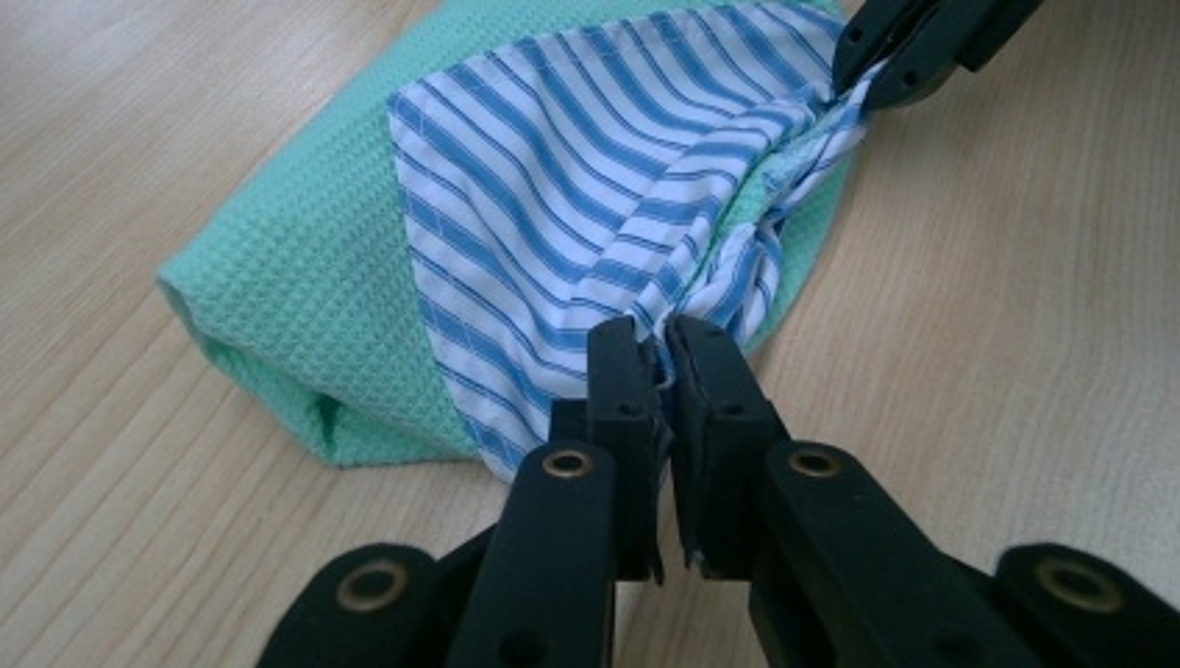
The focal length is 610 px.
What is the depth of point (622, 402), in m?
0.080
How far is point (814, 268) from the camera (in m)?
0.142
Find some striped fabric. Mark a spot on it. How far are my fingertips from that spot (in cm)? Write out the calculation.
Where the fingertips would meet: at (641, 374), depth ≈ 11.4 cm
Striped fabric: at (591, 143), depth ≈ 14.7 cm
Forward = object depth - fingertip depth = 14.7 - 11.4 = 3.3 cm
Right of the fingertips ≈ -0.9 cm
Down from the fingertips ≈ -5.4 cm
Distance = sqrt(forward^2 + right^2 + down^2) = sqrt(3.3^2 + (-0.9)^2 + (-5.4)^2) = 6.4 cm
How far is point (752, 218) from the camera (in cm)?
12.4
